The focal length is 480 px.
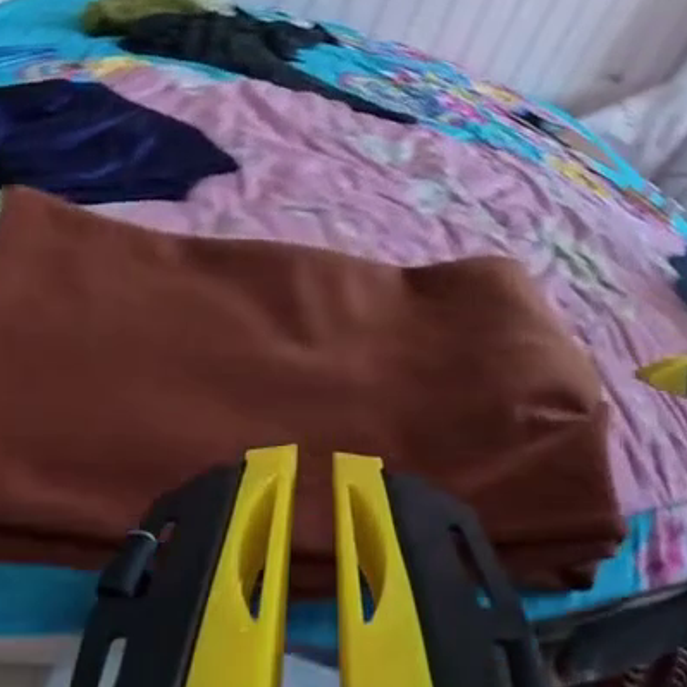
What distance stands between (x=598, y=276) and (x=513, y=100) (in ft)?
4.391

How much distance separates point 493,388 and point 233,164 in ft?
1.367

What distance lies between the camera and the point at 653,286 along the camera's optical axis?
86.2 centimetres

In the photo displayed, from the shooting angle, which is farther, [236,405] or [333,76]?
[333,76]

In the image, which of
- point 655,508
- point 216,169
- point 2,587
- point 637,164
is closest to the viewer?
point 2,587

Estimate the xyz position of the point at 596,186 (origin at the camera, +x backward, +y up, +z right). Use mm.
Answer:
(-1290, 478, 722)

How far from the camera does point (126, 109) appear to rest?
2.012 ft

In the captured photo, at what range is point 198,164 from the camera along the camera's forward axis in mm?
546

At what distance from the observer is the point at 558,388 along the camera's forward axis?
34.7cm

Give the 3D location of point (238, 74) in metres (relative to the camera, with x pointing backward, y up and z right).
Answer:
(-0.922, 0.558, -0.204)

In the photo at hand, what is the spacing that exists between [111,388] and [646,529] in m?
0.509

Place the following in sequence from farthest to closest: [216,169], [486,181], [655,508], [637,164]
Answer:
[637,164] → [486,181] → [216,169] → [655,508]

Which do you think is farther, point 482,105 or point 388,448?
point 482,105

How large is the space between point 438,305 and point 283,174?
306 mm

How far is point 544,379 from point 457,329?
81mm

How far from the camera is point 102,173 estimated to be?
0.478 m

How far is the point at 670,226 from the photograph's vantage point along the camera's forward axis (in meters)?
1.369

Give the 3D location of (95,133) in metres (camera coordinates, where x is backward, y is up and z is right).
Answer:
(-0.531, 0.270, -0.294)

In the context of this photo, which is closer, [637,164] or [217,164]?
[217,164]

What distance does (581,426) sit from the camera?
0.324 meters

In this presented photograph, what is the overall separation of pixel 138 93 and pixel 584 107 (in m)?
2.313

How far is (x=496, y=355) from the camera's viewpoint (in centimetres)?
36.5

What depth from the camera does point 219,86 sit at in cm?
79.5
